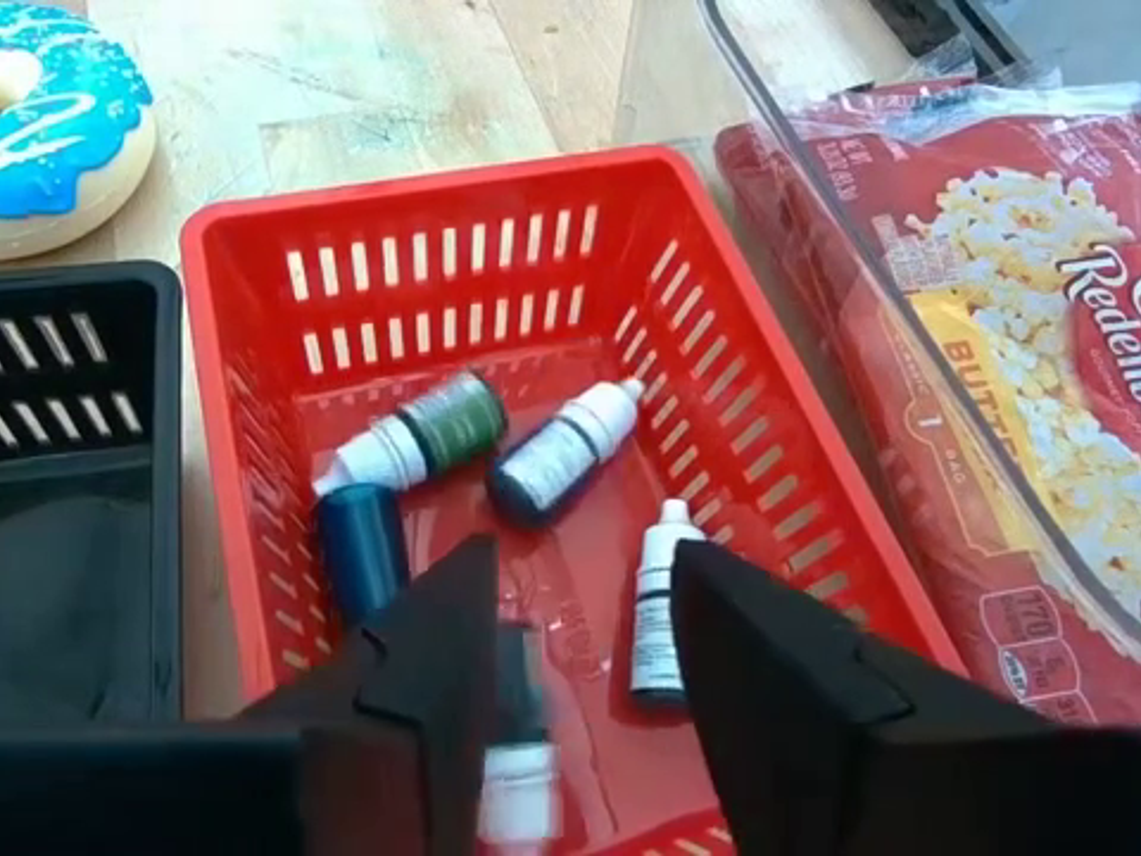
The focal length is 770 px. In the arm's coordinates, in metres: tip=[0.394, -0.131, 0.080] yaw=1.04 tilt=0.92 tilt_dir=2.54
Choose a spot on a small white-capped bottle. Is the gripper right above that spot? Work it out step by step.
Small white-capped bottle: at (517, 750)
Spot straight below the gripper: (526, 680)
Gap right in the image ~ -0.003 m
Gap up in the image ~ -0.015 m
Image right, in the arm's axes = (cos(yaw), sin(yaw)) = (cos(1.04), sin(1.04)) = (0.506, 0.862)
Image up, in the arm's axes = (-sin(yaw), cos(yaw)) = (-0.862, 0.506)
Move = gap right * image right + gap up * image up = -0.003 * (0.506, 0.862) + (-0.015) * (-0.862, 0.506) = (0.011, -0.010) m
Target = tip + move = (0.394, -0.131) + (0.011, -0.010) = (0.405, -0.141) m
Length of the move = sqrt(0.011**2 + (-0.010)**2) = 0.015 m
Lined up (within 0.02 m)? 0.015 < 0.02, so yes
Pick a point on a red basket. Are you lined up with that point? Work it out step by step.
Red basket: at (433, 227)
Spot straight below the gripper: (526, 680)
Gap right in the image ~ -0.025 m
Gap up in the image ~ 0.091 m
Image right, in the arm's axes = (cos(yaw), sin(yaw)) = (cos(1.04), sin(1.04)) = (0.506, 0.862)
Image up, in the arm's axes = (-sin(yaw), cos(yaw)) = (-0.862, 0.506)
Move = gap right * image right + gap up * image up = -0.025 * (0.506, 0.862) + 0.091 * (-0.862, 0.506) = (-0.091, 0.024) m
Target = tip + move = (0.394, -0.131) + (-0.091, 0.024) = (0.303, -0.107) m
Length of the move = sqrt((-0.091)**2 + 0.024**2) = 0.094 m
Lined up (within 0.02 m)? 0.094 >= 0.02, so no
